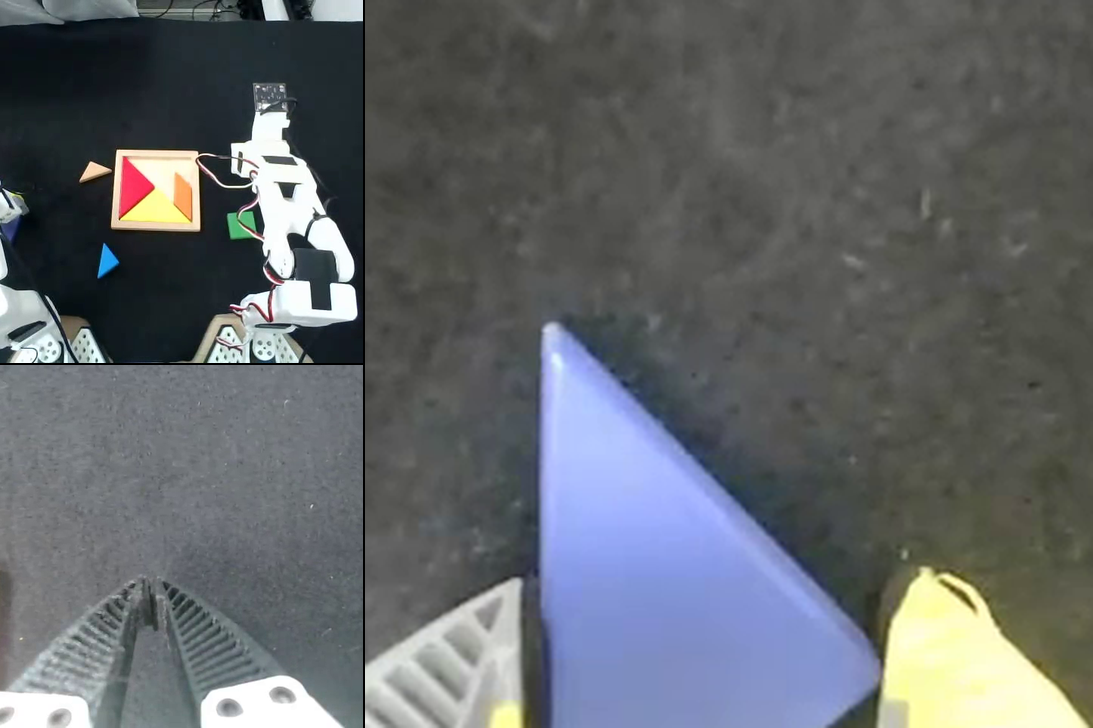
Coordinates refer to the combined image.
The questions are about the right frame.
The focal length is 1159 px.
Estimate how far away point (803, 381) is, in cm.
10.9
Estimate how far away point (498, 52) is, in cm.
9.9
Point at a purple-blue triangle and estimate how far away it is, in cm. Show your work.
Pixel: (662, 637)
Edge pixels: (541, 635), (866, 640)
Size in pixels = √((866 − 541)² + (640 − 635)²) = 325 px
Actual size ≈ 3.1 cm
Depth = focal length × actual size / size in pixels = 1159 × 3.1 / 325 = 11.1 cm
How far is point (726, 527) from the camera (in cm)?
10.8
